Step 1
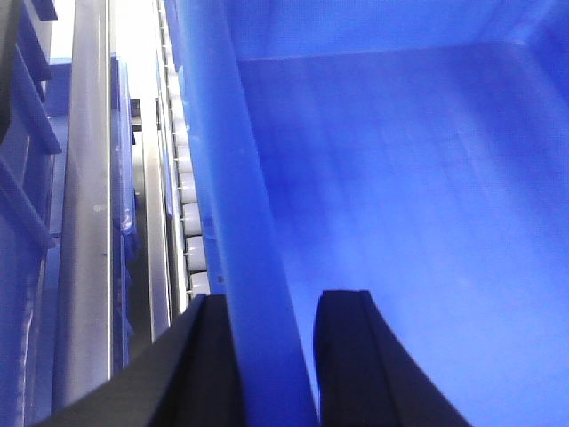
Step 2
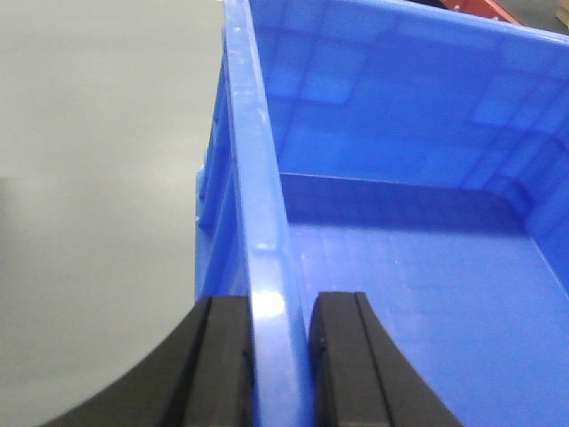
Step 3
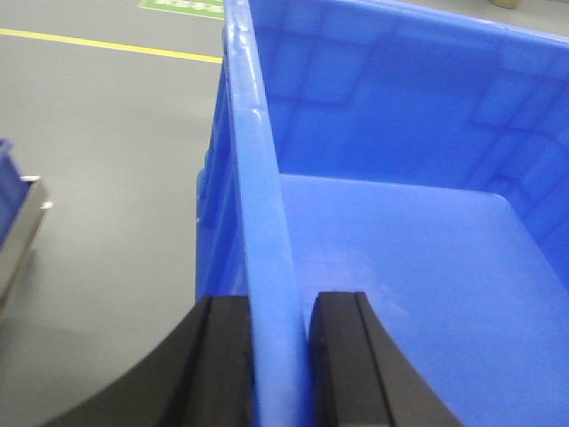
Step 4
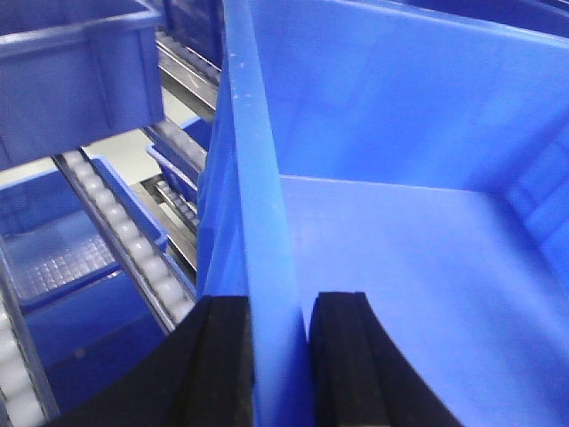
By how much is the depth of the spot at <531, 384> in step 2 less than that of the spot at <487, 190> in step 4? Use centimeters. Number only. 11.1
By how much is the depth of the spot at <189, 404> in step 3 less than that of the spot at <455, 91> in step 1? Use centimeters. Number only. 25.7
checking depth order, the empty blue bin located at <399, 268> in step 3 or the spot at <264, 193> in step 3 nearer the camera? spot at <264, 193> in step 3
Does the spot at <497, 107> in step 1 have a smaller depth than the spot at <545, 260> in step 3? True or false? True.
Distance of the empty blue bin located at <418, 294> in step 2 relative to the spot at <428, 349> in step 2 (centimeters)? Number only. 4.3
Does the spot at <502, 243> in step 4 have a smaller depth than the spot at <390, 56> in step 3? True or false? False.
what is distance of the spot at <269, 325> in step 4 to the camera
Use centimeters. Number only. 10.1
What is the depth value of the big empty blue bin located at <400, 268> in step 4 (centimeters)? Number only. 34.2
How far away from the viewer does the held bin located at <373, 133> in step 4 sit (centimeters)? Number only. 36.1
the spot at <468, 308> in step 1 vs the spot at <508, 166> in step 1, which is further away spot at <508, 166> in step 1
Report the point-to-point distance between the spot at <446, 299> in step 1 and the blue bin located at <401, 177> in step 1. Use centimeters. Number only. 8.9
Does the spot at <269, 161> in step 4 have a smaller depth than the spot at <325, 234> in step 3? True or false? True.
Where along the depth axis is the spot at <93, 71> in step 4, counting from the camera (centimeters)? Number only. 54.7
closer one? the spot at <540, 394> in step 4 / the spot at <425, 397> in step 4 spot at <425, 397> in step 4
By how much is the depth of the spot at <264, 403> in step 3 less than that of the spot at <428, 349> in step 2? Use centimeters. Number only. 21.5
